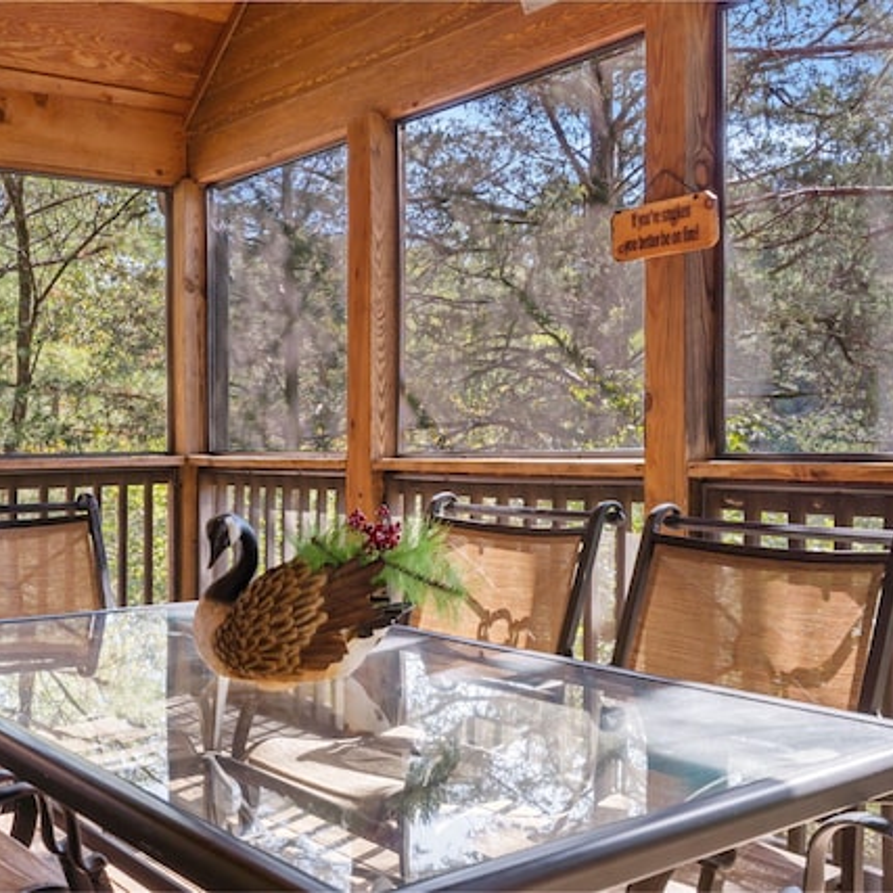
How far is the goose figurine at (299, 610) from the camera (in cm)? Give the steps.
Edges: (197, 602), (384, 602)
Actual size ≈ 28.5 cm
Apparent size = 384 - 197 = 187 px
Focal length ≈ 1130 px
Distance = focal length · actual size / apparent size = 1130 · 28.5 / 187 = 172.2 cm
